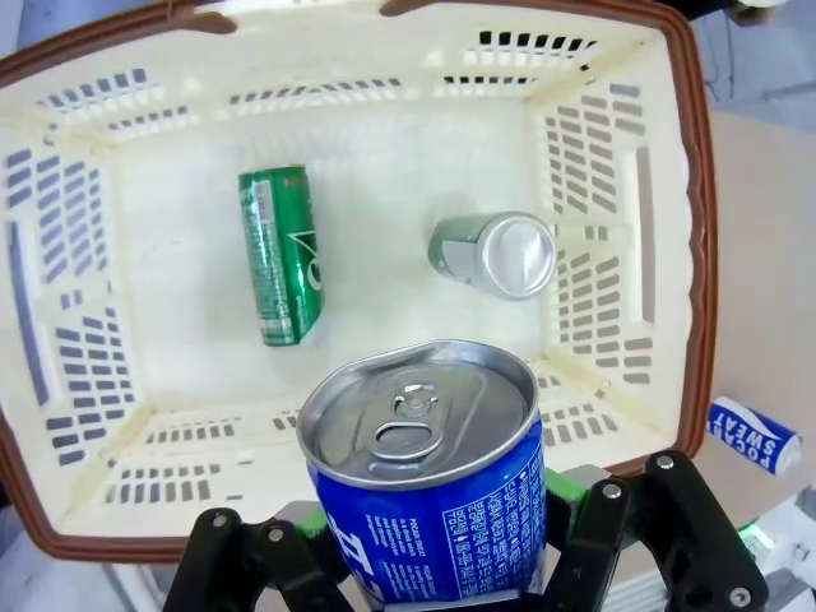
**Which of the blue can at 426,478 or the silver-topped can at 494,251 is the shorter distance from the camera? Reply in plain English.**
The blue can.

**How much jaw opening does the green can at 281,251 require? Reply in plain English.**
About 1.9 in across.

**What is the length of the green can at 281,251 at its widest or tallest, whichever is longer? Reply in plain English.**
It comes to about 5.0 in.

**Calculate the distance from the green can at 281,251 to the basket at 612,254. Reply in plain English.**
Roughly 9.0 in.

